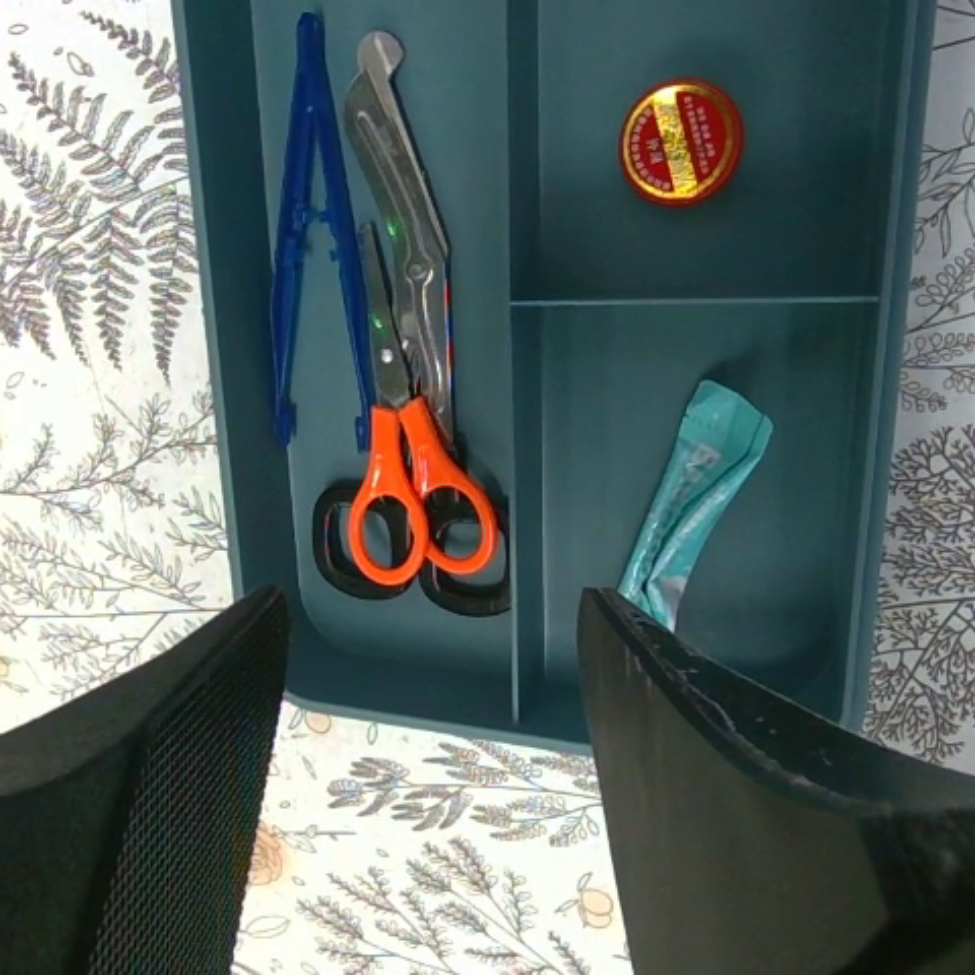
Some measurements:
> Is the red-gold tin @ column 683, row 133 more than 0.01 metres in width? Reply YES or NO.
YES
